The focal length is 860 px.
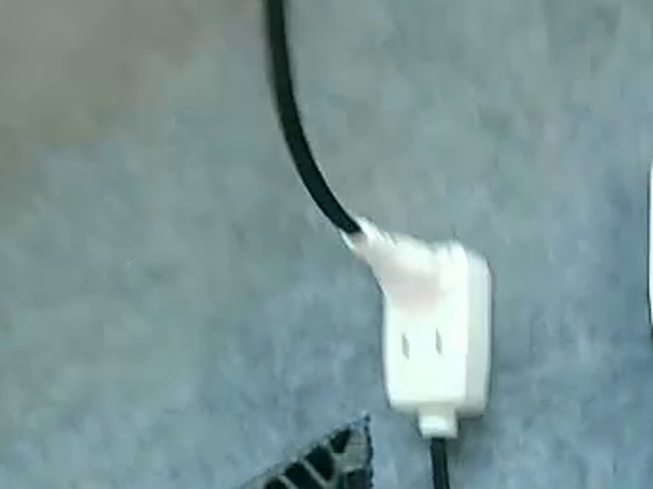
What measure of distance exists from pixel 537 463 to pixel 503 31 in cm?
14.5

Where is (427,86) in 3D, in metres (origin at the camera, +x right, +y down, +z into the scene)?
(0.036, -0.056, 0.309)

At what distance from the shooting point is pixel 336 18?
1.130ft

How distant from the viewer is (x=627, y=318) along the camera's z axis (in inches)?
9.55

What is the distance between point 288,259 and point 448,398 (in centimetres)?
10.0

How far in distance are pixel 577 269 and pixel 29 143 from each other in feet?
0.964

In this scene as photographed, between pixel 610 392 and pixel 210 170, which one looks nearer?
pixel 610 392

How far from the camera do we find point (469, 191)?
28.7 cm

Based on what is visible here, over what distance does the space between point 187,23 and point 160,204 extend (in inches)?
3.25

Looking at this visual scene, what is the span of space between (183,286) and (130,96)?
102 mm

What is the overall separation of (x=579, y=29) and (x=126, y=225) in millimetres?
207

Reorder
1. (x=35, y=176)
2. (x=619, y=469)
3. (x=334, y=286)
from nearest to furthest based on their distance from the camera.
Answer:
(x=619, y=469) → (x=334, y=286) → (x=35, y=176)

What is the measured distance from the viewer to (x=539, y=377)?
0.832 feet

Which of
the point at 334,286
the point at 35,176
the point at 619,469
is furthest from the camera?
the point at 35,176

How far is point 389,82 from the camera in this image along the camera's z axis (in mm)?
320

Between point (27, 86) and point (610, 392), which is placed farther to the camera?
point (27, 86)

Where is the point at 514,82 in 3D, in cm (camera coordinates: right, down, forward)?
(6.3, -5.4, 28.8)

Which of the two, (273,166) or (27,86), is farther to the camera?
(27,86)

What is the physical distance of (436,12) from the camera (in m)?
0.316

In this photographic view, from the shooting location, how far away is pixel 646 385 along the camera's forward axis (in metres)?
0.234

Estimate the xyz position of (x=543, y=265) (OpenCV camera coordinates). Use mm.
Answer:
(67, 6, 264)

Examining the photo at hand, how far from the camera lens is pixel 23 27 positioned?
0.474m

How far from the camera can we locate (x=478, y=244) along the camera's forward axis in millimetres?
279
